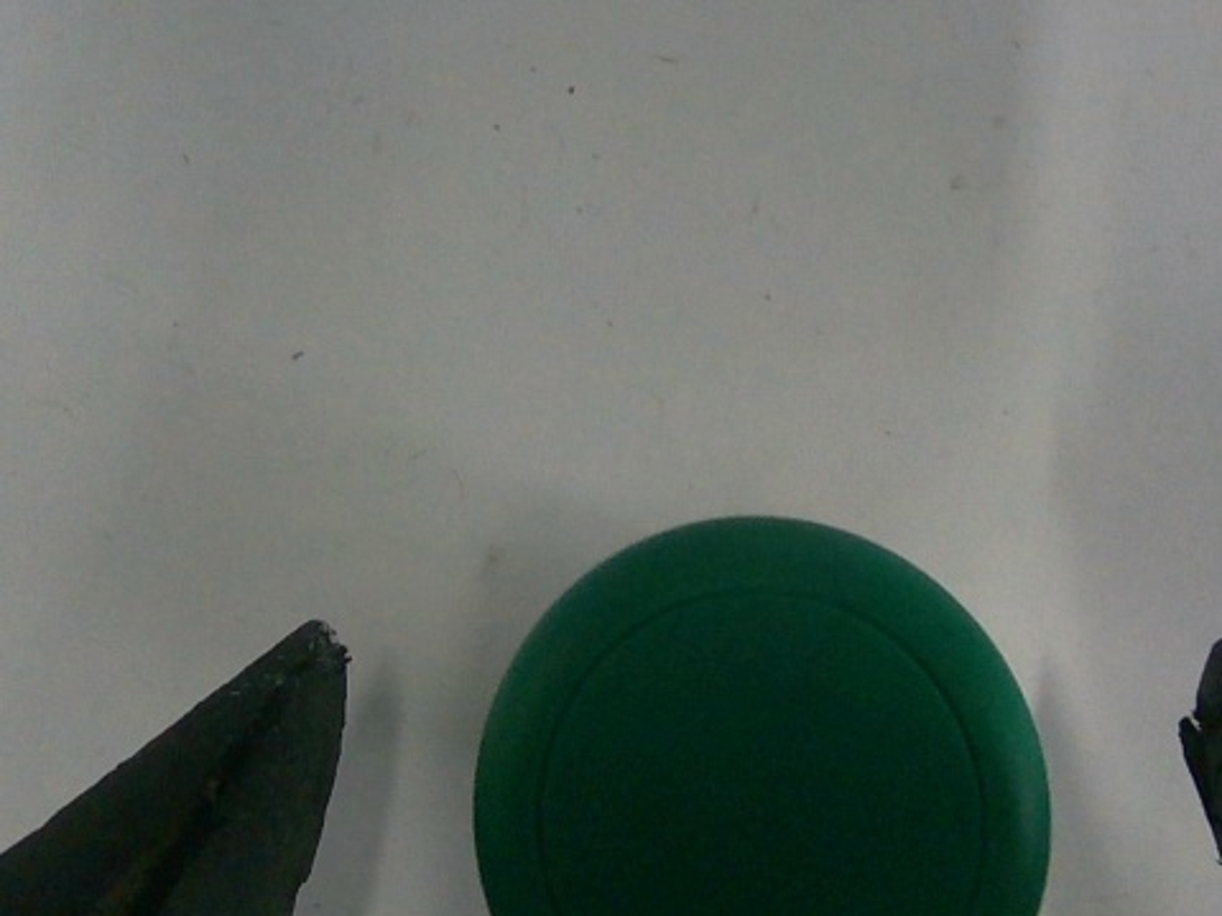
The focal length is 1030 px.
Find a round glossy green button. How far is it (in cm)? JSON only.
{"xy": [764, 802], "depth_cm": 7.7}
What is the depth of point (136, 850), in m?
0.069
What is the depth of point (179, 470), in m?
0.152
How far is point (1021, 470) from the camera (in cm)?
15.0
